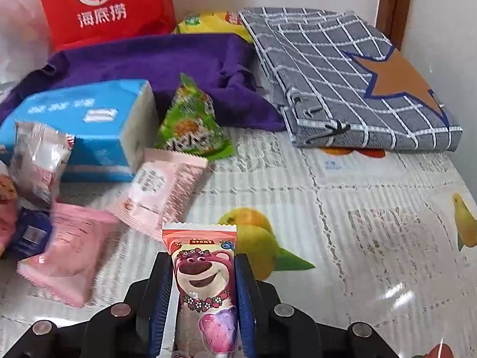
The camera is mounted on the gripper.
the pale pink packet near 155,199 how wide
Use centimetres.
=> About 4.6cm
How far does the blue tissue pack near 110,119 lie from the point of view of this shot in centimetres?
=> About 18.4cm
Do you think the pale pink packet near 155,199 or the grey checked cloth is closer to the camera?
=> The pale pink packet
